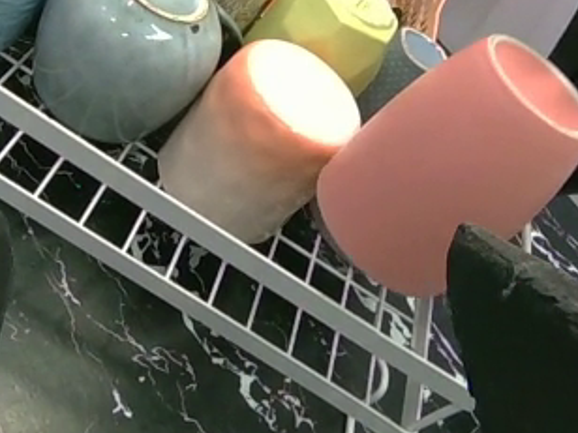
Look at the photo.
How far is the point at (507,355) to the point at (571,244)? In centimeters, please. It comes to 69.3 centimeters.
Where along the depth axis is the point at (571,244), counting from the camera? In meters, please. Roughly 0.765 meters.
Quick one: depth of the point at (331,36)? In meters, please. It's 0.421 meters away.
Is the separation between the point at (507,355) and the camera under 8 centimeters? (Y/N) N
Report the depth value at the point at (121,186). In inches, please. Around 12.7 inches.
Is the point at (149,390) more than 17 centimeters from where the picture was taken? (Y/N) Y
